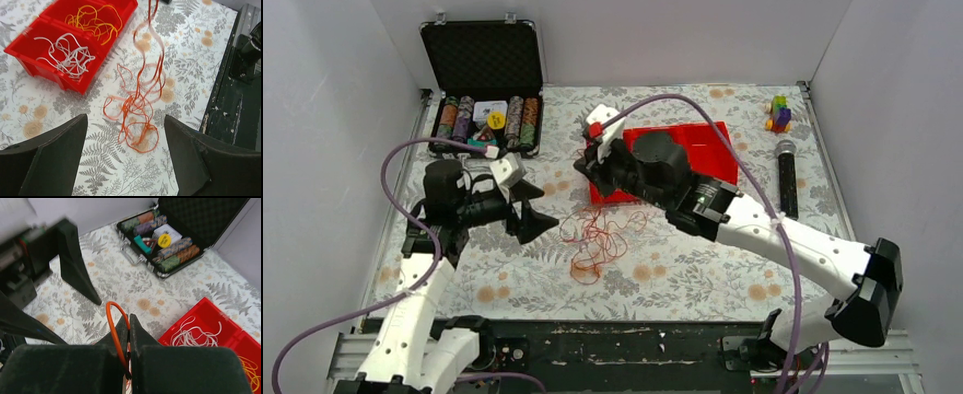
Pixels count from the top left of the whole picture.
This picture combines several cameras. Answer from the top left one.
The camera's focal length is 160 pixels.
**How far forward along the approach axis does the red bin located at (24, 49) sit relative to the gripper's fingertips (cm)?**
23.8 cm.

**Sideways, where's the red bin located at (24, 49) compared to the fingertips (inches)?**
Left by 9.3 in.

